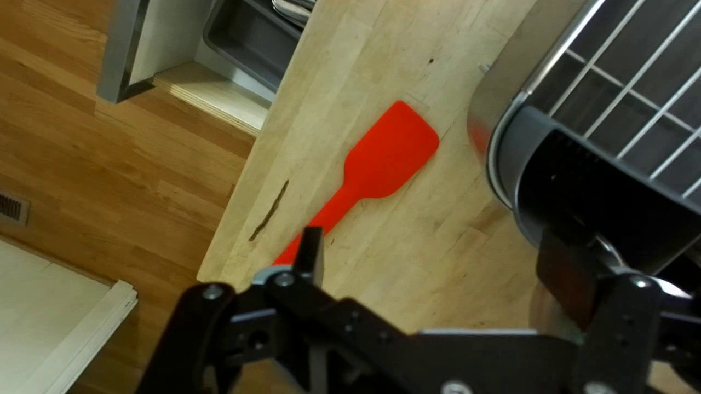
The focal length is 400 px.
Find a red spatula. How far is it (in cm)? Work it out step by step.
Position in the image: (392, 153)
Edges: (347, 155), (390, 194)
Size in the image = sqrt((390 - 347)^2 + (194 - 155)^2) = 58 px
True size: about 5.2 cm
Depth = focal length * true size / size in the image = 400 * 5.2 / 58 = 35.9 cm
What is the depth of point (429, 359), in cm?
7.6
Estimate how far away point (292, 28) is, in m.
0.443
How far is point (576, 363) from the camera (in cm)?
7.6
